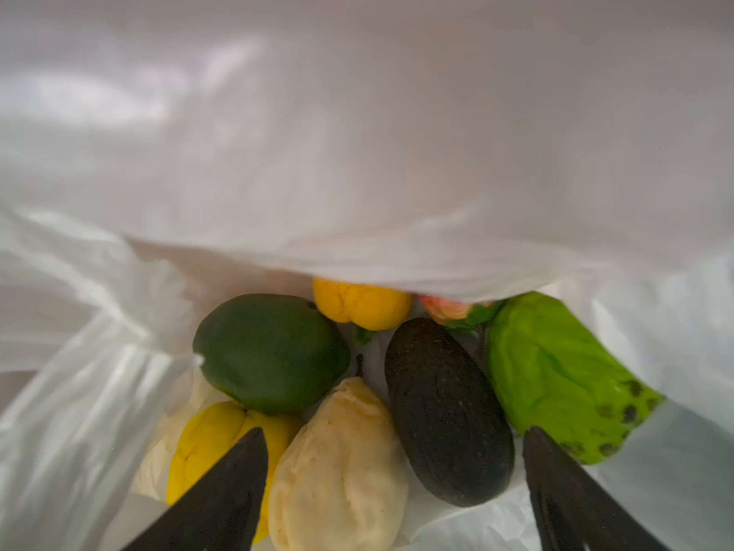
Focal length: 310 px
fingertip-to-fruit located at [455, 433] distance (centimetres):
5.3
